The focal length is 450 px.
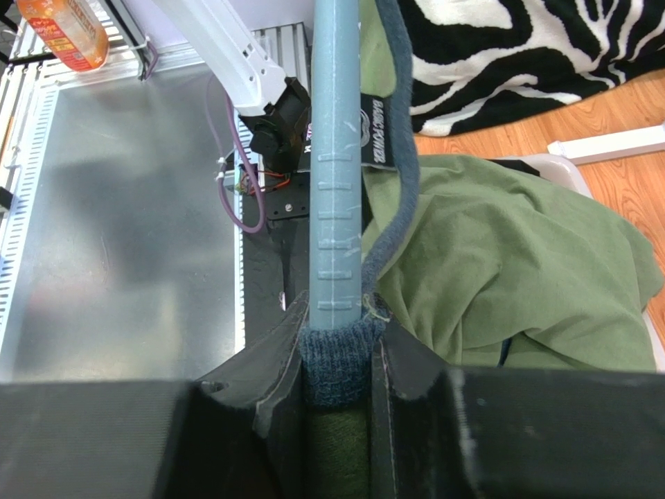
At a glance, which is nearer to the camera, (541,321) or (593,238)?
(541,321)

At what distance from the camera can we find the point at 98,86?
827 mm

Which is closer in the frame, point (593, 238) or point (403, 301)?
point (403, 301)

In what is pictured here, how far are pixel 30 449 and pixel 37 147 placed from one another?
3.007ft

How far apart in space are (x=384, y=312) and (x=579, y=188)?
0.464m

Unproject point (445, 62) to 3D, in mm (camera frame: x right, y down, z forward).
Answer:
(157, -262, 618)

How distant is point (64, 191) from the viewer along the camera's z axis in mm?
731

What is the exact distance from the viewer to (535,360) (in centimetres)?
35.1

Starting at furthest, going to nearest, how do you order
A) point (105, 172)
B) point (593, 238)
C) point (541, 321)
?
1. point (105, 172)
2. point (593, 238)
3. point (541, 321)

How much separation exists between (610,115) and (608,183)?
0.120 m

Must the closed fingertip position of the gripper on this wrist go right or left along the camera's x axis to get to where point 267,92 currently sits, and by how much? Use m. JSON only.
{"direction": "left", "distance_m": 0.078}

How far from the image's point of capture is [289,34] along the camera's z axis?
81.6 centimetres

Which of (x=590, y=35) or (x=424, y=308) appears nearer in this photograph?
(x=424, y=308)

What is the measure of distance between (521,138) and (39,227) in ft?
2.474

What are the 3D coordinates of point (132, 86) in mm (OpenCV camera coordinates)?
(-365, -297, 815)

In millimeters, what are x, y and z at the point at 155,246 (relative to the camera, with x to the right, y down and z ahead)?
(-260, -5, 660)

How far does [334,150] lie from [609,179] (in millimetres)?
623

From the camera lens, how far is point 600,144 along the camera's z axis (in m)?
0.611

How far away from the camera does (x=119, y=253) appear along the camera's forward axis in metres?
0.664

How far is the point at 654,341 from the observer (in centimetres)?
41.3

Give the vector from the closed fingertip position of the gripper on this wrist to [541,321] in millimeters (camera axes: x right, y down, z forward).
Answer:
(154, 37, 179)

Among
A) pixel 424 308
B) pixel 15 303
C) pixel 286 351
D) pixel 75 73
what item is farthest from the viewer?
pixel 75 73

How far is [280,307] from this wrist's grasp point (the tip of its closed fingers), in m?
0.449

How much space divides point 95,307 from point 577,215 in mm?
618

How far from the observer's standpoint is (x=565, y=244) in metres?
0.357

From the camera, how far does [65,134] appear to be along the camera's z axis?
78.6 cm

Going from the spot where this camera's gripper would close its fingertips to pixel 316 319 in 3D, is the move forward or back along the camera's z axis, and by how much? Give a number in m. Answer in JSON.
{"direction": "back", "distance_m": 0.034}
